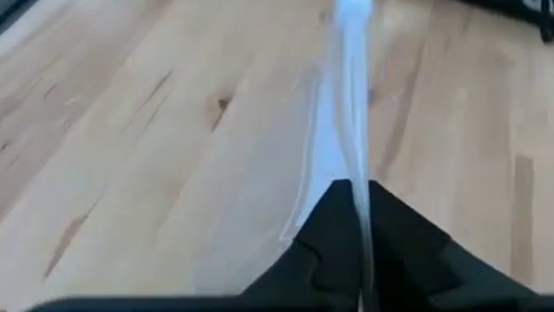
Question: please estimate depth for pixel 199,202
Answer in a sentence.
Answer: Pixel 199,202 has a depth from the camera of 11.9in.

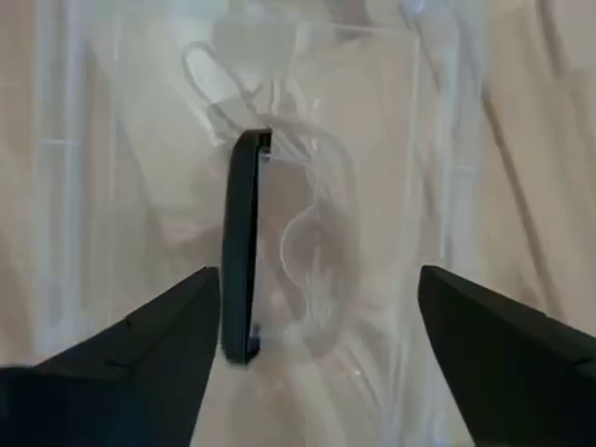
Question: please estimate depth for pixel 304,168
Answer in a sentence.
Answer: Pixel 304,168 has a depth from the camera of 7.6in.

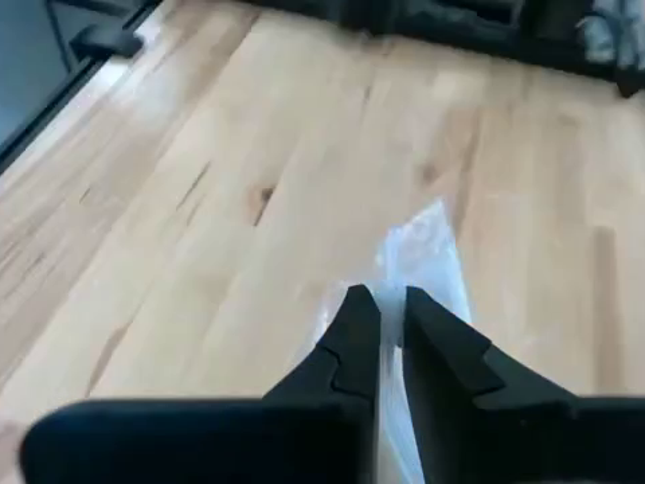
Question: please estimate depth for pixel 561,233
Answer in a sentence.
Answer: Pixel 561,233 has a depth from the camera of 11.2in.

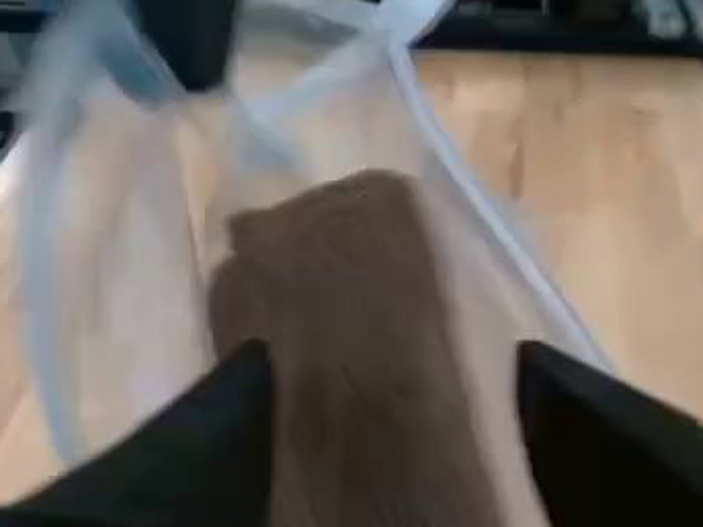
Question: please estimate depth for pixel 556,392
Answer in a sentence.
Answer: Pixel 556,392 has a depth from the camera of 3.5in.

